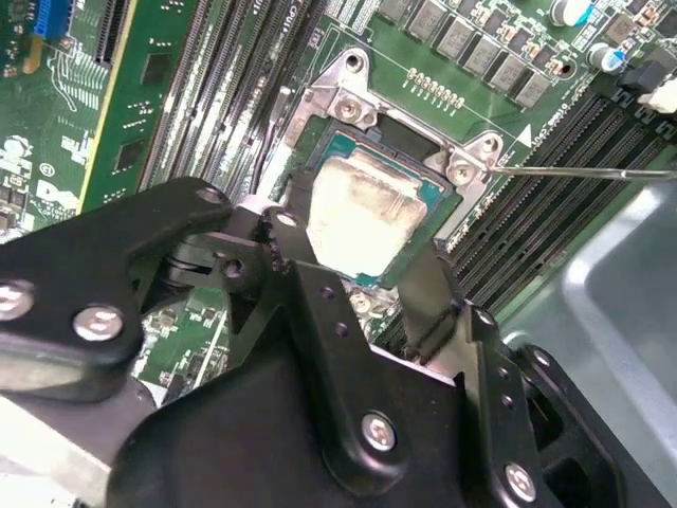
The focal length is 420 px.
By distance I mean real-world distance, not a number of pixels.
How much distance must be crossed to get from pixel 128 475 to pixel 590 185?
0.552ft

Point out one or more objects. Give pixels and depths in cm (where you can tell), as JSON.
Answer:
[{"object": "cpu", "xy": [364, 218], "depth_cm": 15.7}, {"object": "thin wire lever", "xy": [582, 169]}]

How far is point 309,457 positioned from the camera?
2.38 inches

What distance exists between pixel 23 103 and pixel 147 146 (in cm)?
4.5

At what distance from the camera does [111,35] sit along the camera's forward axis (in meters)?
0.12

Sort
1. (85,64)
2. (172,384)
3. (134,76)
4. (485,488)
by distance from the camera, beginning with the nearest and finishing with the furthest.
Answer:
(485,488) < (134,76) < (85,64) < (172,384)

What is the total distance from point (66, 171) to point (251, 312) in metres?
0.11

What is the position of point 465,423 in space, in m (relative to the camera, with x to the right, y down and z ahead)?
(0.025, 0.033, 0.080)

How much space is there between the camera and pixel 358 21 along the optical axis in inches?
5.03

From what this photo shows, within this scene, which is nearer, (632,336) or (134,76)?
(134,76)

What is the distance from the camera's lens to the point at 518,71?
13.2 cm

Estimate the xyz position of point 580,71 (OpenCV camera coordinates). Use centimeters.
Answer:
(7.9, -5.9, 13.5)

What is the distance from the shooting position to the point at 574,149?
149mm

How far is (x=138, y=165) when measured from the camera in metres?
0.14

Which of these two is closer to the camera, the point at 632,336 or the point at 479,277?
the point at 632,336

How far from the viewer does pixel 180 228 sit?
89mm

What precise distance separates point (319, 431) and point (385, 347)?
142 millimetres

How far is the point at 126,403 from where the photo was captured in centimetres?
6.1
